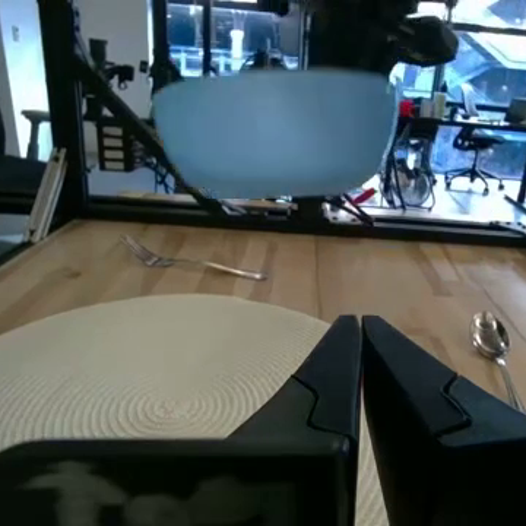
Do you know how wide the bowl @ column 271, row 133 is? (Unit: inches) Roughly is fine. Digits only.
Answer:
3
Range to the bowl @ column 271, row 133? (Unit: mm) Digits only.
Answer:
271
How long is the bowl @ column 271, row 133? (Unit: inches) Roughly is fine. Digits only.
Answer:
6
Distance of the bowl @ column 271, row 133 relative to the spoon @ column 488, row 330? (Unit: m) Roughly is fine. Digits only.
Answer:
0.31
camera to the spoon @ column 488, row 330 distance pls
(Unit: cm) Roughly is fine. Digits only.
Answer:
47
